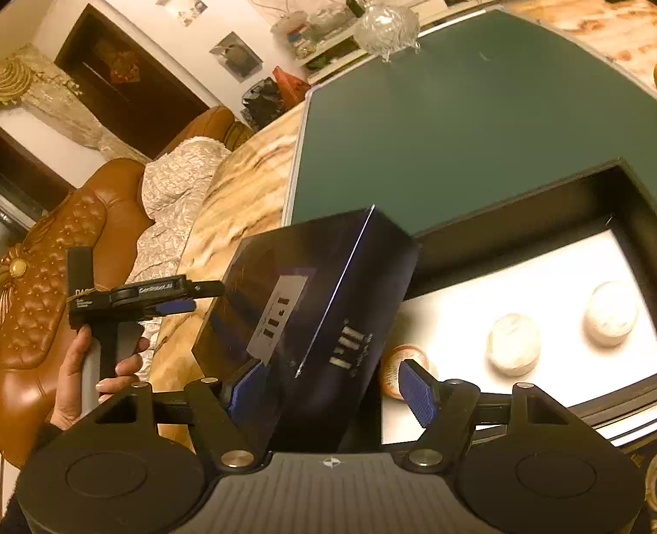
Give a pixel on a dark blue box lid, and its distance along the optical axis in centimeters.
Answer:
[308, 302], 16.7 centimeters

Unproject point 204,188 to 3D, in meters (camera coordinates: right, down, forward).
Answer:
(-0.543, -0.347, 1.312)

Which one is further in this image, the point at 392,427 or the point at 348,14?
the point at 348,14

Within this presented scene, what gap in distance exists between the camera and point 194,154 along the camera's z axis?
1364 mm

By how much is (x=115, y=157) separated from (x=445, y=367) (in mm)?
2898

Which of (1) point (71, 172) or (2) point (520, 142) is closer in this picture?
(2) point (520, 142)

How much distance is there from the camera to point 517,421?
0.063 m

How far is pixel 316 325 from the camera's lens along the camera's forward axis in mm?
152

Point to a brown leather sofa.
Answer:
[41,293]

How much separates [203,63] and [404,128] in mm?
2258

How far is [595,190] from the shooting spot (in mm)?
180

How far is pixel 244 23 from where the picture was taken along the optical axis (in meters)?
1.715

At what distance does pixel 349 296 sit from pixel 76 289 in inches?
12.19

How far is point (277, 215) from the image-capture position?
53.9 centimetres

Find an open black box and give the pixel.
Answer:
(649, 232)

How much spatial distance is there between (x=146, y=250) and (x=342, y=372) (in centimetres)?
145.3

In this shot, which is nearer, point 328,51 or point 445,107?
point 445,107

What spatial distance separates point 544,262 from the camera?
0.221 metres

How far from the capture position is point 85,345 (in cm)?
26.1

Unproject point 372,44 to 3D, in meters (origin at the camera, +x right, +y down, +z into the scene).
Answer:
(0.095, -0.501, 0.592)
